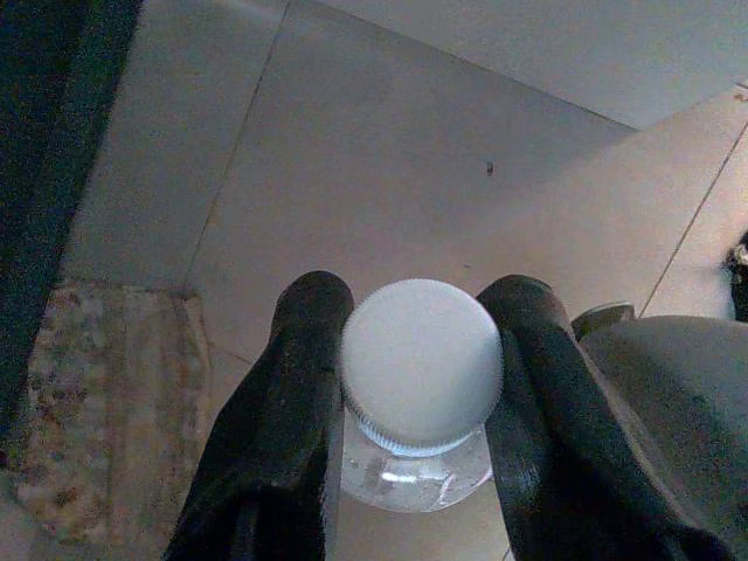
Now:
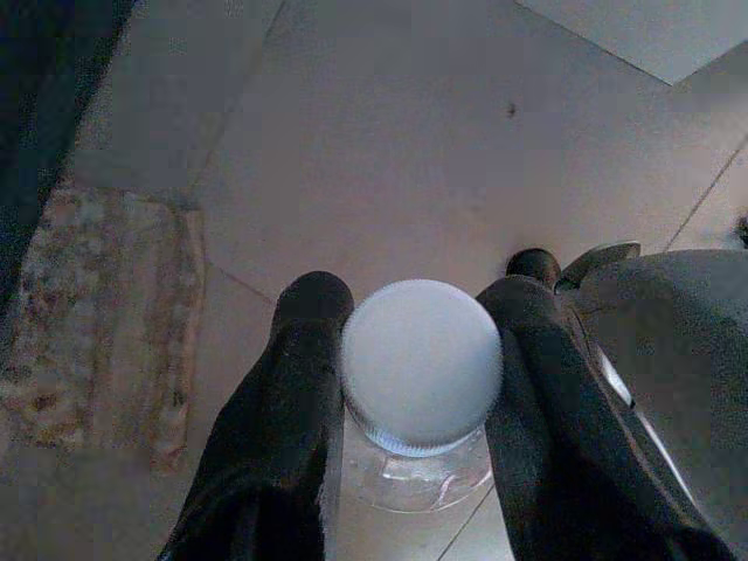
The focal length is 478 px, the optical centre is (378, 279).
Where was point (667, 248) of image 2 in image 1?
[657, 289]
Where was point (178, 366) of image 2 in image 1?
[192, 450]
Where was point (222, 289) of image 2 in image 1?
[227, 368]
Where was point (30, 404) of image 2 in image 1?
[51, 503]
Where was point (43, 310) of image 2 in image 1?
[54, 407]
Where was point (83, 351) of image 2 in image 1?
[97, 443]
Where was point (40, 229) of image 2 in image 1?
[43, 330]
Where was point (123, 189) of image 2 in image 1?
[120, 283]
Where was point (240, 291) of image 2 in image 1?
[244, 369]
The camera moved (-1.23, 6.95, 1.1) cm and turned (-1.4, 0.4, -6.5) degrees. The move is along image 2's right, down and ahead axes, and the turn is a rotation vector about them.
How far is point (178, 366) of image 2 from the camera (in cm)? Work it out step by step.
In image 1: (192, 450)
Lens distortion: small
Without the rotation = (192, 450) rotated by (1.4, -0.4, 6.5) degrees = (172, 415)
Disparity in y = 415 - 366 = 49 px
Pixels from centre = 415 - 279 = 136 px
Depth = (focal length * move down - pixels from centre * move ahead) / disparity = (478 * 6.95 - 136 * 1.1) / 49 = (3322.1 - 149.6) / 49 = 3172.5 / 49 = 64.7 cm
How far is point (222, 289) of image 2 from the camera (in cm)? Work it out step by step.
In image 1: (227, 368)
Lens distortion: small
Without the rotation = (227, 368) rotated by (1.4, -0.4, 6.5) degrees = (215, 338)
Disparity in y = 338 - 289 = 49 px
Pixels from centre = 338 - 279 = 59 px
Depth = (focal length * move down - pixels from centre * move ahead) / disparity = (478 * 6.95 - 59 * 1.1) / 49 = (3322.1 - 64.9) / 49 = 3257.2 / 49 = 66.5 cm
